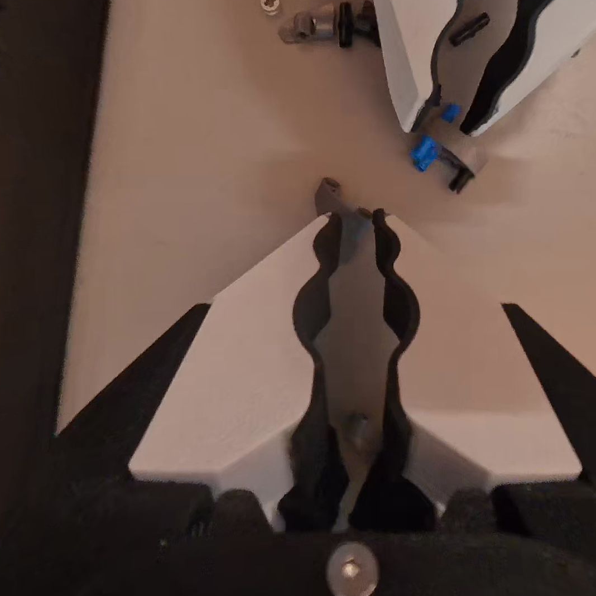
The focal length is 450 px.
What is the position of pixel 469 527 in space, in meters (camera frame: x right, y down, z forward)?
(0.022, 0.028, 0.057)

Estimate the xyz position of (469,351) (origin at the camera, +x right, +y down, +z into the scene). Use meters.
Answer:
(0.032, 0.010, 0.080)

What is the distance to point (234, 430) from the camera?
0.238ft

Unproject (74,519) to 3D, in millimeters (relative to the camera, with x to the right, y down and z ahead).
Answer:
(-27, 28, 65)

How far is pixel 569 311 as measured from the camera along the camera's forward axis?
0.506 feet

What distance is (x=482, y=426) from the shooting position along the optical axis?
0.225 feet

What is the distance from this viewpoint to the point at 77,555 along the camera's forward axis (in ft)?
0.20

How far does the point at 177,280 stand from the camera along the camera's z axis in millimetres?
179

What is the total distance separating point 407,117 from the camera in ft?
0.45

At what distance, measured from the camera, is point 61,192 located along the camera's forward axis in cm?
17.4

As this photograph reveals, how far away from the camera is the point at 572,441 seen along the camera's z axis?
0.212ft

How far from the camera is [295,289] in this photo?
9.9 centimetres
